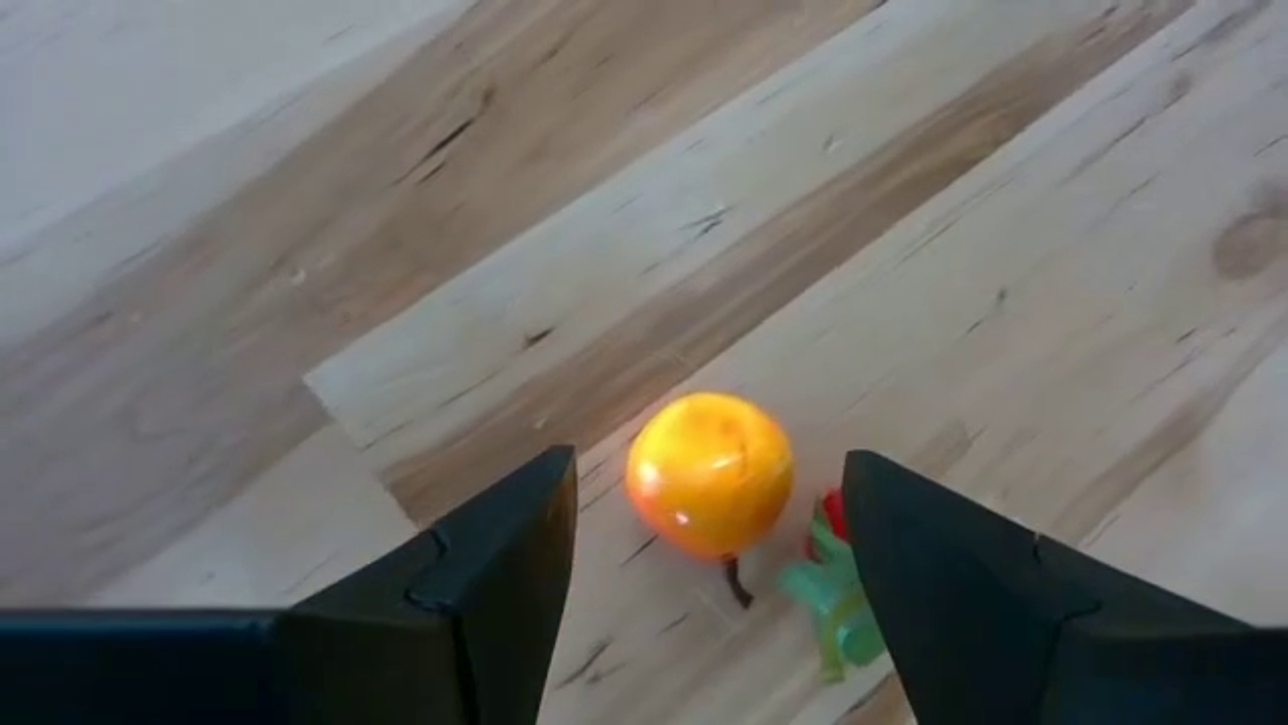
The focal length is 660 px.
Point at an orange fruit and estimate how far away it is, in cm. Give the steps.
Location: (709, 462)
Edges: (645, 428), (777, 516)
Span in pixels = √((777 − 645)² + (516 − 428)²) = 159 px
Real span ≈ 3.0 cm
Distance from the camera = focal length × real span ÷ span in pixels = 660 × 3.0 ÷ 159 = 12.5 cm
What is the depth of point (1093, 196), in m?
0.17
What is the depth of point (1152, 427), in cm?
17.6
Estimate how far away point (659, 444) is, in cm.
12.0
